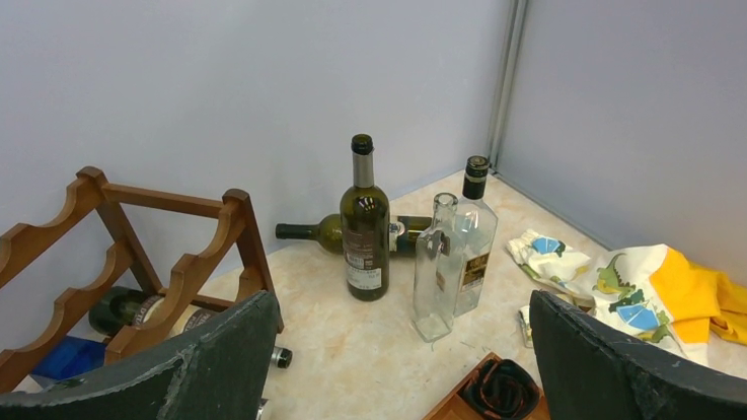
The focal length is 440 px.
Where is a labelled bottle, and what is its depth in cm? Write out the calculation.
Pixel: (364, 208)
Edges: (341, 219), (388, 216)
Span in pixels = √((388 − 341)² + (219 − 216)²) = 47 px
Real span ≈ 7.0 cm
Depth = focal length × real span / span in pixels = 440 × 7.0 / 47 = 65.5 cm
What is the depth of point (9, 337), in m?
0.647
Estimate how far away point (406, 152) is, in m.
0.931
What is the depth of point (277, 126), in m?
0.717
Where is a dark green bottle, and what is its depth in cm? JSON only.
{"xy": [405, 225], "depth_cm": 79.5}
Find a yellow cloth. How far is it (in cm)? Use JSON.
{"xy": [706, 301], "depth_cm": 68.9}
